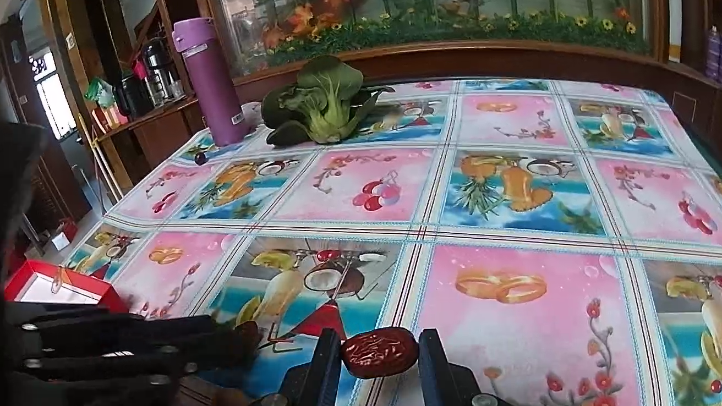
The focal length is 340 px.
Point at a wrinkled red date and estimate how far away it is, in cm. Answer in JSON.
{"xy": [384, 351], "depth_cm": 11.1}
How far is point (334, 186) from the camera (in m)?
0.308
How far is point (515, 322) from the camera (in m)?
0.168
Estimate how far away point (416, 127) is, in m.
0.388
